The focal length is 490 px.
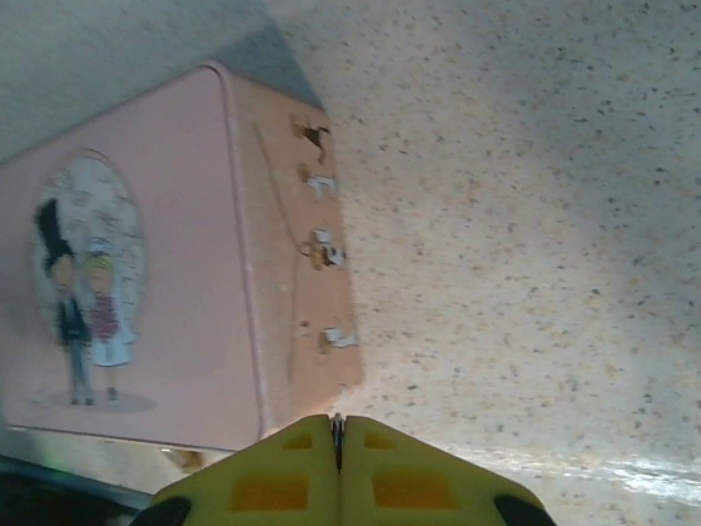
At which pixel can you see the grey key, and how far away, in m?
(337,427), 0.084 m

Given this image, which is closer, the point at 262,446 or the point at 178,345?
the point at 262,446

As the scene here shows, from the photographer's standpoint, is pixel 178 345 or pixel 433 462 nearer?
pixel 433 462

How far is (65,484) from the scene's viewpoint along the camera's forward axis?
438mm

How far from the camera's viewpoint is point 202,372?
0.223 meters

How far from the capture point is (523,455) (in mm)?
237

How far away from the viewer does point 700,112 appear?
198 mm

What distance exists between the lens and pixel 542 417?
232mm

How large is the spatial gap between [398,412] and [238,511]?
0.218 meters

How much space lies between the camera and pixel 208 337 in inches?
8.69

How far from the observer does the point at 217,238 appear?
0.707 ft

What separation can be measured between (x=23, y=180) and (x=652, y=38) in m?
0.345

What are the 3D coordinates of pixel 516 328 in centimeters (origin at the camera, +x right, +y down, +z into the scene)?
(7.9, 3.1, 23.7)

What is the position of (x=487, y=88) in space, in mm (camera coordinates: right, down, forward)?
(66, -85, 239)

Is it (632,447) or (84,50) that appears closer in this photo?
(632,447)

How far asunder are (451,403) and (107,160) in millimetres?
220

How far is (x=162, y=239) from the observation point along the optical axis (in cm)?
23.4

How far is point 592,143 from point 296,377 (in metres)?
0.168
